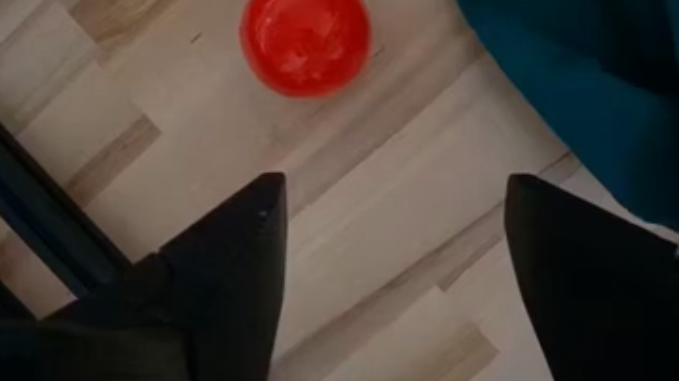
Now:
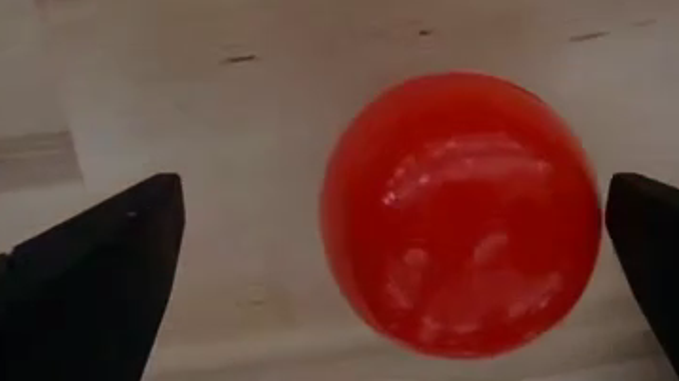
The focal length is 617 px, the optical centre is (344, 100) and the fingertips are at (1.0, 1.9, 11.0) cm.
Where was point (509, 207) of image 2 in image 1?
[309, 10]
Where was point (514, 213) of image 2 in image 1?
[312, 11]
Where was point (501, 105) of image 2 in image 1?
out of view
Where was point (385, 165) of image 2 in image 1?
[253, 23]
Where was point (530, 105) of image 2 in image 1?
out of view
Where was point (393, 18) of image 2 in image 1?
out of view
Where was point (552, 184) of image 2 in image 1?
out of view
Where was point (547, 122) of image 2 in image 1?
out of view
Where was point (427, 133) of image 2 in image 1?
[263, 0]
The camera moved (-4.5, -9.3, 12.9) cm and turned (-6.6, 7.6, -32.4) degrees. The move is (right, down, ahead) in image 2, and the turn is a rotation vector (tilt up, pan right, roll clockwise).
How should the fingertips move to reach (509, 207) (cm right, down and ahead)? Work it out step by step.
In image 1: (309, 10)
Lens distortion: small
Without the rotation = (309, 10) rotated by (6.6, -7.6, 32.4) degrees = (304, -90)
Shift in y = -90 - 207 = -297 px
Pixels from centre = -90 - 100 = -190 px
Depth = (focal length * move down - pixels from centre * move ahead) / shift = (617 * (-9.3) - (-190) * 12.9) / (-297) = (-5738.1 - (-2451)) / (-297) = -3287.1 / (-297) = 11.1 cm
Right of the camera = (x - centre x) * depth / focal length = (509 - 344) * 11.1 / 617 = 3.0 cm
Down from the camera = (y - centre y) * depth / focal length = (207 - 100) * 11.1 / 617 = 1.9 cm
Offset = (right, down, depth) - fingertips = (3.0, 1.9, 11.1) - (1.0, 1.9, 11.0) = (2.0, 0.0, 0.1) cm
Would the fingertips close on that exact spot? yes
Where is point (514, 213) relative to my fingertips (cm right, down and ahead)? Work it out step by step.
In image 1: (312, 11)
Lens distortion: small
Without the rotation = (312, 11) rotated by (6.6, -7.6, 32.4) degrees = (306, -87)
Shift in y = -87 - 213 = -300 px
Pixels from centre = -87 - 100 = -187 px
Depth = (focal length * move down - pixels from centre * move ahead) / shift = (617 * (-9.3) - (-187) * 12.9) / (-300) = (-5738.1 - (-2412.3)) / (-300) = -3325.8 / (-300) = 11.1 cm
Right of the camera = (x - centre x) * depth / focal length = (514 - 344) * 11.1 / 617 = 3.1 cm
Down from the camera = (y - centre y) * depth / focal length = (213 - 100) * 11.1 / 617 = 2.0 cm
Offset = (right, down, depth) - fingertips = (3.1, 2.0, 11.1) - (1.0, 1.9, 11.0) = (2.1, 0.1, 0.1) cm
Would the fingertips close on that exact spot? maybe
